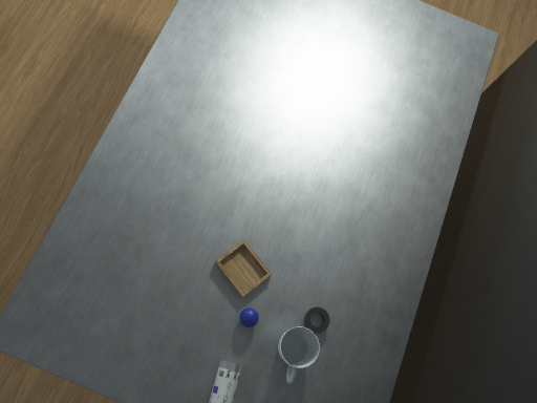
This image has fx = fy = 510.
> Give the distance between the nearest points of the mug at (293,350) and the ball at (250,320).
6.0 cm
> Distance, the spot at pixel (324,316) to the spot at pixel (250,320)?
17.0 cm
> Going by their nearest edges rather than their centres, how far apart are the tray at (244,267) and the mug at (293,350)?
11.8 cm
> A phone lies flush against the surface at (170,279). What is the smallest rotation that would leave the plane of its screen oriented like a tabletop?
0 deg
